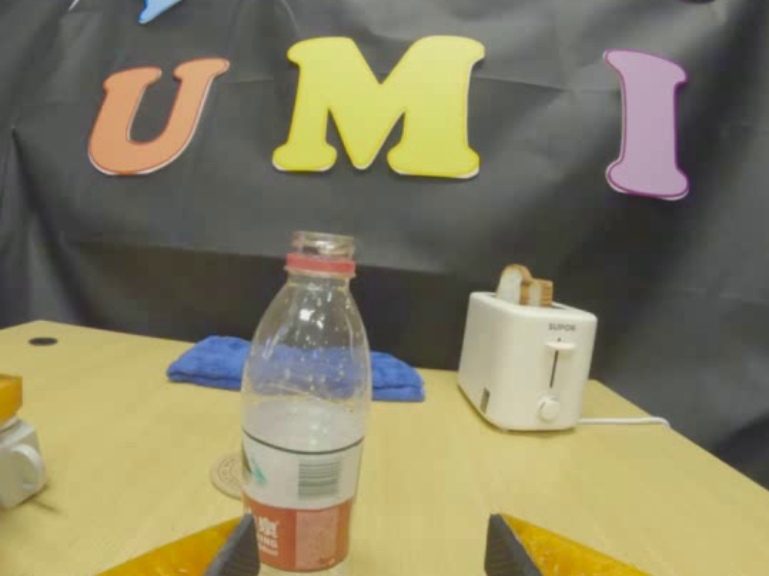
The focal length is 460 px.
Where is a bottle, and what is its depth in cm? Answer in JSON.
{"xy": [310, 348], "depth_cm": 19.2}
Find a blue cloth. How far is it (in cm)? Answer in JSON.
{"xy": [209, 365], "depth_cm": 58.5}
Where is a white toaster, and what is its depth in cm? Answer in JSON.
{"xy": [525, 351], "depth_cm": 48.7}
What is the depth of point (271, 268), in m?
0.74
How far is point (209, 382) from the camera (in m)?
0.57
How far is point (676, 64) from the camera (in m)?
0.53
